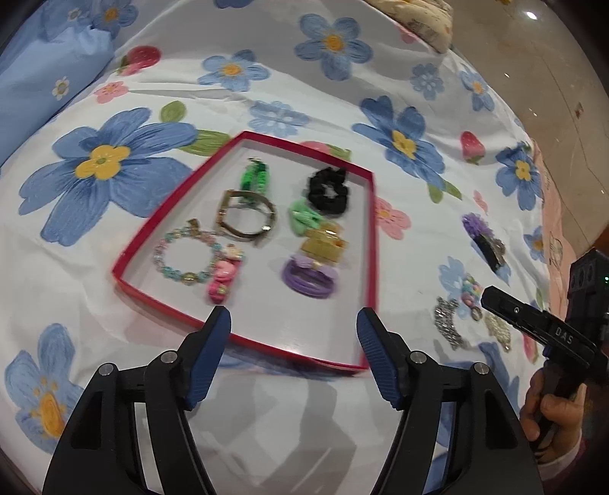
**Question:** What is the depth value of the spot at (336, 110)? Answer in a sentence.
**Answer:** The spot at (336, 110) appears at a camera distance of 0.443 m.

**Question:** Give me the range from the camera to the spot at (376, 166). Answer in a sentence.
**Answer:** Measured from the camera, the spot at (376, 166) is 0.385 m away.

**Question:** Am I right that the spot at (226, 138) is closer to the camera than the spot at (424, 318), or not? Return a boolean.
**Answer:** False

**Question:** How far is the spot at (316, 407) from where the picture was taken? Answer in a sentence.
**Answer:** Seen from the camera, the spot at (316, 407) lies at a depth of 0.122 m.

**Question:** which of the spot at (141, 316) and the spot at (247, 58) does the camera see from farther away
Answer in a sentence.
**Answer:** Of the spot at (141, 316) and the spot at (247, 58), the one sitting further away is the spot at (247, 58).

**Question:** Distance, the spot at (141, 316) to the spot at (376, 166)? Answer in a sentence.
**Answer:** A string stretched from the spot at (141, 316) to the spot at (376, 166) would measure 0.410 m.

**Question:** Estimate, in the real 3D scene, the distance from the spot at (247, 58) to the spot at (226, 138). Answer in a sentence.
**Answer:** From the spot at (247, 58) to the spot at (226, 138) it is 0.246 m.

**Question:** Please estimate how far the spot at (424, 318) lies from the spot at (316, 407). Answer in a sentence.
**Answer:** In the real scene, the spot at (424, 318) and the spot at (316, 407) are separated by 0.171 m, point to point.

